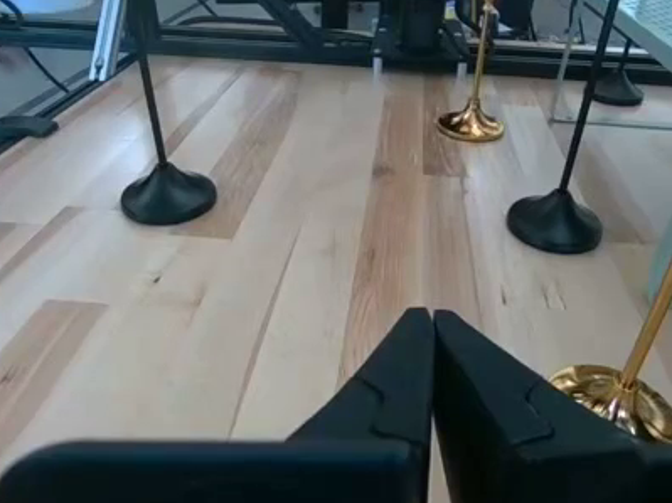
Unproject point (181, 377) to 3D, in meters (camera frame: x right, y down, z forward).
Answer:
(-0.077, 0.063, 0.282)

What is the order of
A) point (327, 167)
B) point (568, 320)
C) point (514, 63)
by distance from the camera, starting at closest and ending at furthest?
point (568, 320) → point (327, 167) → point (514, 63)

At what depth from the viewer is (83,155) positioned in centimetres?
48.5

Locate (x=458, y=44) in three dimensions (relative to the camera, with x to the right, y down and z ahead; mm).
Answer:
(158, -265, 677)

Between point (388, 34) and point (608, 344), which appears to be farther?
point (388, 34)

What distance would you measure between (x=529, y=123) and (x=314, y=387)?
40.2 centimetres

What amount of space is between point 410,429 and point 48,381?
0.888 feet

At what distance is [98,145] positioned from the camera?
19.73 inches

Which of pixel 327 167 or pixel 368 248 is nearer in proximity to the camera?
pixel 368 248

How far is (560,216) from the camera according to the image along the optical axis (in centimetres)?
37.2

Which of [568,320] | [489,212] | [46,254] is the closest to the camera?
[568,320]

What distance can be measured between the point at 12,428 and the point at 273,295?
0.142m

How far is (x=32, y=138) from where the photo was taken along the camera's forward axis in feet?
1.683

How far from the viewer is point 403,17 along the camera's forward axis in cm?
66.6

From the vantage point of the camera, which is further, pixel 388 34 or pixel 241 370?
pixel 388 34

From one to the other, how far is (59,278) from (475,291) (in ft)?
0.840

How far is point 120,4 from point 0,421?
55.9cm

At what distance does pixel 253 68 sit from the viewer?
2.256ft

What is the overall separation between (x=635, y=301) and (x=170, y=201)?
1.051 ft

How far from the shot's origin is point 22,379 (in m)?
0.282

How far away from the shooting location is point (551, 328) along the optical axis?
1.003ft

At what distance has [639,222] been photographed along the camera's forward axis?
39.7 centimetres

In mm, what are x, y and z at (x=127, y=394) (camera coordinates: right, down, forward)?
(-100, 69, 274)
